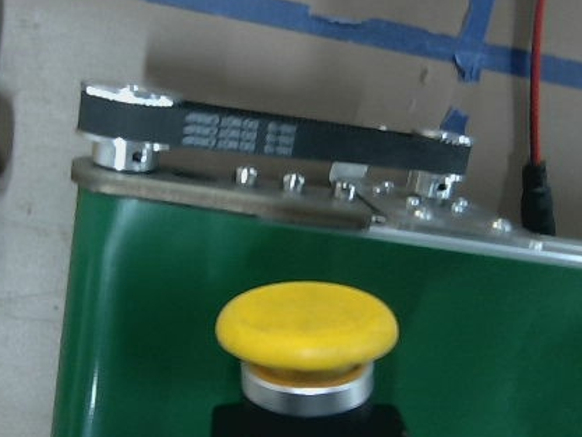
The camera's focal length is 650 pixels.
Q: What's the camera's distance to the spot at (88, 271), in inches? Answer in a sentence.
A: The camera is separated from the spot at (88, 271) by 6.7 in.
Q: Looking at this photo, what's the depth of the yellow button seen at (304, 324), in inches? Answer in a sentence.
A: The yellow button seen at (304, 324) appears at a camera distance of 5.5 in.
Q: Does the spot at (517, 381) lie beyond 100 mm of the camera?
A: yes
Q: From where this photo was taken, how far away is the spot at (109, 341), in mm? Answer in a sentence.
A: The spot at (109, 341) lies at roughly 174 mm from the camera.
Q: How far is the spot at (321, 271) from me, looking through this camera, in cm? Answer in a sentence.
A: The spot at (321, 271) appears at a camera distance of 17.9 cm.
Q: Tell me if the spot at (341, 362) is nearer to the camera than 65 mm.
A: no
